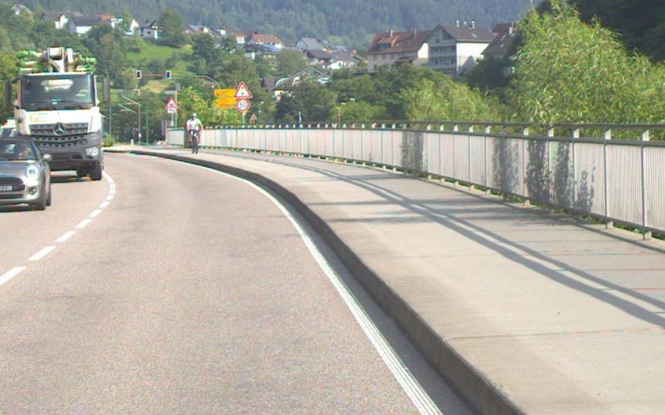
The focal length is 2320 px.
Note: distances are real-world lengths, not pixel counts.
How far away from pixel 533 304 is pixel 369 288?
472cm

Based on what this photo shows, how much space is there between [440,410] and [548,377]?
0.64 meters

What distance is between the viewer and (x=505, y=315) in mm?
15955

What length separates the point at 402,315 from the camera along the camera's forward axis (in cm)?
1839

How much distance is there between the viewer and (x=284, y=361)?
589 inches

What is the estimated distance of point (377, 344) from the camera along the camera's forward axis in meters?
15.8

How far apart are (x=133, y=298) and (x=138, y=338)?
352cm

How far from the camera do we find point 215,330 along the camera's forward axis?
17195 millimetres

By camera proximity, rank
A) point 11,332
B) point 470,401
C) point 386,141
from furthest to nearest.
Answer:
point 386,141 → point 11,332 → point 470,401

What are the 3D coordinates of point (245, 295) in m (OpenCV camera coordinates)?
(-0.77, 0.77, 20.42)

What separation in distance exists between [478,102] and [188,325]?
1263 inches

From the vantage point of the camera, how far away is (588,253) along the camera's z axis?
72.6ft

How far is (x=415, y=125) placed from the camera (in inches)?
2165

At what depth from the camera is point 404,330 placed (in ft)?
55.9

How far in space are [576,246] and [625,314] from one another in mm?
7623

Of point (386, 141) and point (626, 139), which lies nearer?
point (626, 139)

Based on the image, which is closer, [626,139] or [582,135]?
[626,139]

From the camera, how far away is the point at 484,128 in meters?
41.7

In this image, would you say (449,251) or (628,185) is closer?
(449,251)

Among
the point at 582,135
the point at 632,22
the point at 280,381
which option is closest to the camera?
the point at 280,381

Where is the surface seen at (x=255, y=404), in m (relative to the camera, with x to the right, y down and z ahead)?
(-0.42, 1.06, 12.52)

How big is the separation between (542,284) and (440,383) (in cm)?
516

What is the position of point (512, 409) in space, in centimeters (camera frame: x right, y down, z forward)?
(88, 99, 1150)
